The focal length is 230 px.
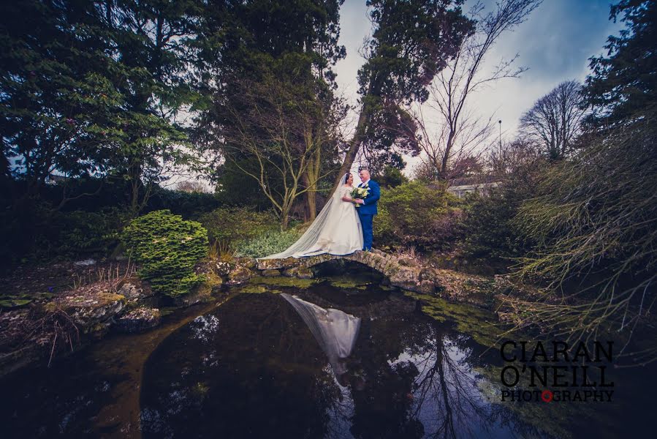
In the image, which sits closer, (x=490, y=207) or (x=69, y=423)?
(x=69, y=423)

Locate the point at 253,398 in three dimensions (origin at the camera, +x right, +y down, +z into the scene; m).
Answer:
(-0.79, 1.88, 2.39)

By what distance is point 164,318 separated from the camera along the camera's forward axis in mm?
4215

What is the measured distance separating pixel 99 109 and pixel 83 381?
6.64 meters

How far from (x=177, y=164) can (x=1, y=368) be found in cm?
680

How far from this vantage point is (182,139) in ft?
27.0

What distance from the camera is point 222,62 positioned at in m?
9.69

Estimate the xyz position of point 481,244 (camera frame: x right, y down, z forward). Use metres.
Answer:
(4.07, 0.65, 6.06)

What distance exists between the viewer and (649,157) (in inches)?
105

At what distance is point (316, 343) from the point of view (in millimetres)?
3451

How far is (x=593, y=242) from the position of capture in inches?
127

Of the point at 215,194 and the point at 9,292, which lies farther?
the point at 215,194

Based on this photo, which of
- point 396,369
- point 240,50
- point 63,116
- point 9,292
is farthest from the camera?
point 240,50

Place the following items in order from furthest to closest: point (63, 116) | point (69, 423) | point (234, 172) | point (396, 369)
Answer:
point (234, 172) → point (63, 116) → point (396, 369) → point (69, 423)

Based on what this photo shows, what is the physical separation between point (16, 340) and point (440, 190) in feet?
32.9

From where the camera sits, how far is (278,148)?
9688 mm

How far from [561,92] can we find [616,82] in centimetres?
1406

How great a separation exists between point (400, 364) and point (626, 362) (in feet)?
9.77

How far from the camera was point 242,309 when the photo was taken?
462 cm

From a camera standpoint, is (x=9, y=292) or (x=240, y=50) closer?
(x=9, y=292)

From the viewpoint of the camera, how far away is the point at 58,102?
5395 mm

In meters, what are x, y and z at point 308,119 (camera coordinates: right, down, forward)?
(-0.79, -4.01, 9.14)

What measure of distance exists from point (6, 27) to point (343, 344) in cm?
962
